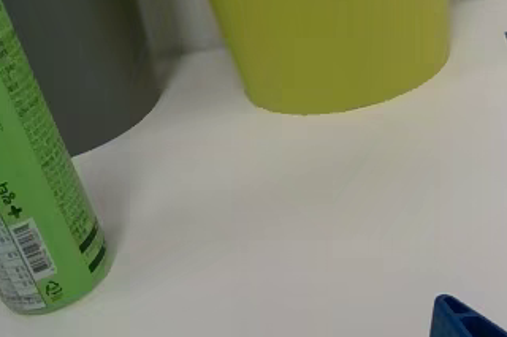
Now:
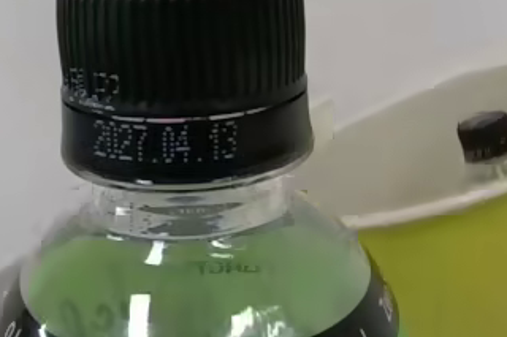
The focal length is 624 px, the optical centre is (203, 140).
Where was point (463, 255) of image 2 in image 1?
out of view
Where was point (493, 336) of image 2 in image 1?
out of view
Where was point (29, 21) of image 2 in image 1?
out of view
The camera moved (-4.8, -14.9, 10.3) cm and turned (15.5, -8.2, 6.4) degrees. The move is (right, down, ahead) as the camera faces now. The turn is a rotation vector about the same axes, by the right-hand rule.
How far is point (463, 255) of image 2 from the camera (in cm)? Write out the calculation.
Match in image 1: out of view, so can't triangulate
Estimated depth ~ 25.3 cm
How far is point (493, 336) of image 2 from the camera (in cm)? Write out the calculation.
Match in image 1: out of view, so can't triangulate
Estimated depth ~ 26.5 cm
